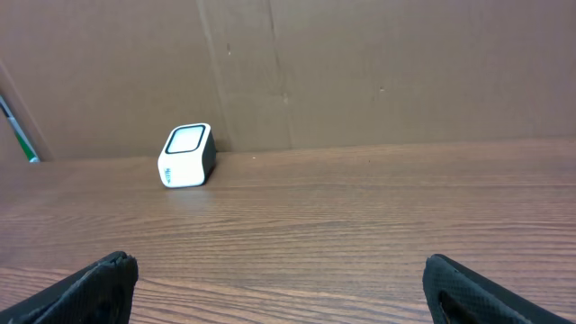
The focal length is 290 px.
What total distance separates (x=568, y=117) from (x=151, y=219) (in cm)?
73.7

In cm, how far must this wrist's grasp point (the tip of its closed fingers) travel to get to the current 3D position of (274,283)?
25.1

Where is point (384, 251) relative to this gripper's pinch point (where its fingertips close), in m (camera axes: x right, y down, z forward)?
(0.117, 0.072, 0.246)

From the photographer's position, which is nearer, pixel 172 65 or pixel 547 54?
pixel 547 54

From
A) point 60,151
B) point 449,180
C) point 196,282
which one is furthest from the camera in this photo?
point 60,151

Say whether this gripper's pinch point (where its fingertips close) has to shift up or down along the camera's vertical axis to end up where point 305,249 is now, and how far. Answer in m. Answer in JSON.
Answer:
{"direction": "down", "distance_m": 0.076}

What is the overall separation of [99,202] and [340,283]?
49.5cm

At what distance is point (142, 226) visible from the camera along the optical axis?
1.531 feet

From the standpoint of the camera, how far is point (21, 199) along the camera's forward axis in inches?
25.09

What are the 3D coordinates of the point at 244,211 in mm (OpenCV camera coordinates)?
(-65, 81, 462)

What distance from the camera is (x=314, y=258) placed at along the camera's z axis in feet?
1.145

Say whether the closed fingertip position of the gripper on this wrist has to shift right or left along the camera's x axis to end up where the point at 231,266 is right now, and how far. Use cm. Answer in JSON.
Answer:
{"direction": "left", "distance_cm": 6.5}

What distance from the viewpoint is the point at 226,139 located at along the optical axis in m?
0.698

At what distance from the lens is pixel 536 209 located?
1.200ft

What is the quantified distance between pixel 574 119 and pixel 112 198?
0.861 metres

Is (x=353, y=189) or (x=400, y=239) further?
(x=353, y=189)

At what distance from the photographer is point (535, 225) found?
34.1 cm

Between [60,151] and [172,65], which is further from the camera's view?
[60,151]

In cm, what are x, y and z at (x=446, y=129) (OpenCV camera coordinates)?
(31.3, -6.1, 56.3)

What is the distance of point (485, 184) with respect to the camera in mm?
427

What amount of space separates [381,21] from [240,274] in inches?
18.38

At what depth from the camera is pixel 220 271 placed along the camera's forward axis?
0.353 meters

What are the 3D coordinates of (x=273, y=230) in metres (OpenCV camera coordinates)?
(-0.017, 0.098, 0.407)

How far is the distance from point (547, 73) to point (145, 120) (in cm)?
83.2

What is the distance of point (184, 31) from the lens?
603 mm

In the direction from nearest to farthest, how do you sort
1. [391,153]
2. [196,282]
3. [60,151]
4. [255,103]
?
1. [196,282]
2. [391,153]
3. [255,103]
4. [60,151]

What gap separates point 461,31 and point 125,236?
63.9 cm
